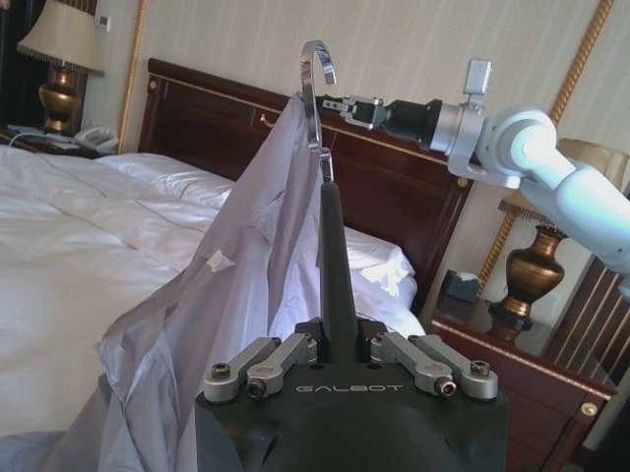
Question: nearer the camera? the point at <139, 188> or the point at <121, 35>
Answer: That would be the point at <139, 188>.

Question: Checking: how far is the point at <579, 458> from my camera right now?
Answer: Estimated at 1.86 m.

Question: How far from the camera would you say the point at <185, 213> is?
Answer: It's about 1.36 m away.

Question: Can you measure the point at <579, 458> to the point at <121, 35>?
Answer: Estimated: 3.45 m.

